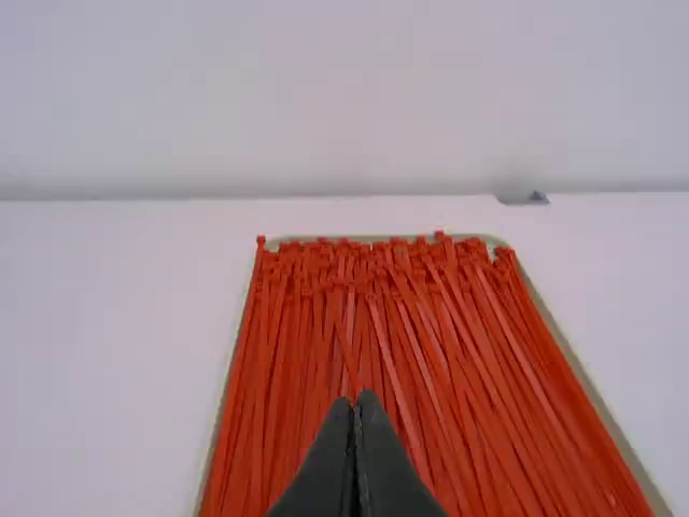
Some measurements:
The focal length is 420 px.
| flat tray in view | Yes. |
